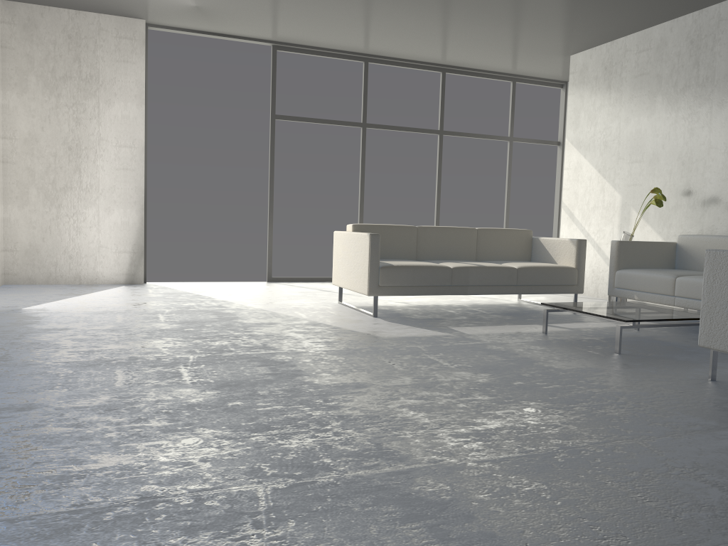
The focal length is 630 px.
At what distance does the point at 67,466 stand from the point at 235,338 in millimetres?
1867

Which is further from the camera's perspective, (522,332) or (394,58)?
(394,58)

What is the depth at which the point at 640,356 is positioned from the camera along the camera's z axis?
3360 millimetres

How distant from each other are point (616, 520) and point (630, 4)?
485cm

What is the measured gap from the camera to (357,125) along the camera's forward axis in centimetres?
695

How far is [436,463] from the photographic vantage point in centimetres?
175

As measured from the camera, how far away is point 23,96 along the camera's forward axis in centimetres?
562

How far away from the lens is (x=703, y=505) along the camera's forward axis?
5.03ft

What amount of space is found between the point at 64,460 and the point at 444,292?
3.28m

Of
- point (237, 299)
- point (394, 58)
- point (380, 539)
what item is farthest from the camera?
point (394, 58)

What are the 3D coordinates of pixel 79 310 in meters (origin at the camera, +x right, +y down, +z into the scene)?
(-1.95, 0.26, 4.32)

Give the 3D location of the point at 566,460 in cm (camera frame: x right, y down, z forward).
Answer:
(58, 54, 181)

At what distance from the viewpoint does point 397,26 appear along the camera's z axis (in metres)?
5.88

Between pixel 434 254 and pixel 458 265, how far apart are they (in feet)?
1.87

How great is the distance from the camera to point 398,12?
549 cm

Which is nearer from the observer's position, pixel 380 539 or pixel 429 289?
pixel 380 539

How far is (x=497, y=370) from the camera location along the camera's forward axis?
2.91 m

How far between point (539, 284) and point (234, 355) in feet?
9.00

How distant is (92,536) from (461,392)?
5.05ft

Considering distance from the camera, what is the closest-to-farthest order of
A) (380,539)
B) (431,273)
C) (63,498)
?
(380,539) < (63,498) < (431,273)

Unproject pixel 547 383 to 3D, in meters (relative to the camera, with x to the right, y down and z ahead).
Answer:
(0.78, 0.47, 2.70)

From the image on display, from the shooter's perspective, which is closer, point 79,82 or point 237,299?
point 237,299

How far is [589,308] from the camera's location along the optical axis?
3.80 meters
